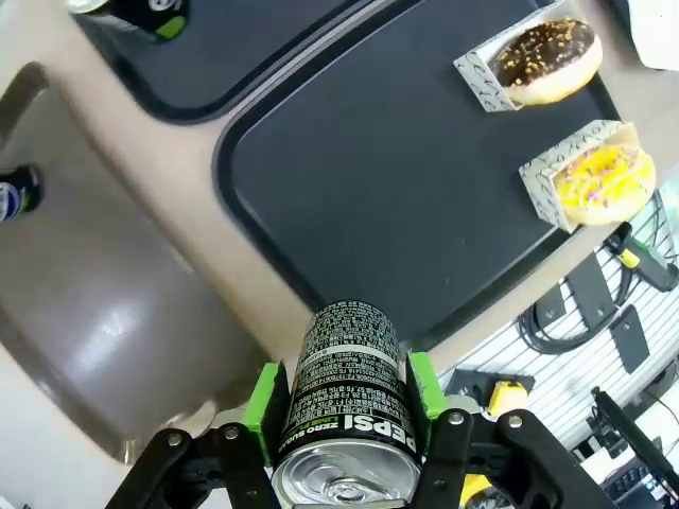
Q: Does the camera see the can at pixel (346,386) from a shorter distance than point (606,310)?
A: Yes
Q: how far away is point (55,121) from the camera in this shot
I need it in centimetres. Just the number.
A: 27.4
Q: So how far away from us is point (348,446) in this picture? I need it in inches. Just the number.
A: 4.0
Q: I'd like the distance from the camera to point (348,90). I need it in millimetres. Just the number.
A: 283
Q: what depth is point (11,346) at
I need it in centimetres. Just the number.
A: 33.3
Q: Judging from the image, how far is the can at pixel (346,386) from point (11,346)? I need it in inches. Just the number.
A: 17.8
